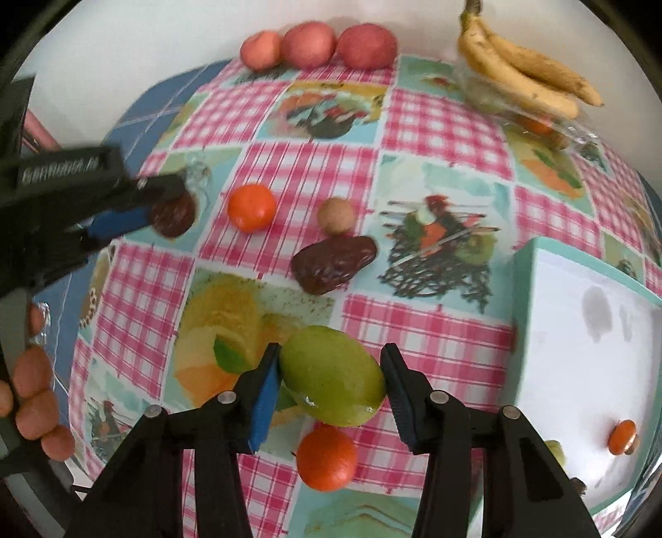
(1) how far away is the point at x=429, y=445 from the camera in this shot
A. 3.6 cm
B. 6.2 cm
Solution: B
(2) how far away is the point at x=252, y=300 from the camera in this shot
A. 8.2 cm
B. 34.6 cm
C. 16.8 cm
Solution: C
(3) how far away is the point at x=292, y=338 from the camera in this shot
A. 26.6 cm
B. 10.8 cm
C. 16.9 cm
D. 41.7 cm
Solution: B
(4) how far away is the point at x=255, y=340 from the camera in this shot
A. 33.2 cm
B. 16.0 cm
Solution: B
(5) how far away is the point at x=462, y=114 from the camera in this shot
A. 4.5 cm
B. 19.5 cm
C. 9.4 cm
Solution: B
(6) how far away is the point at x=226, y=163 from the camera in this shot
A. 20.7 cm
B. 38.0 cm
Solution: A
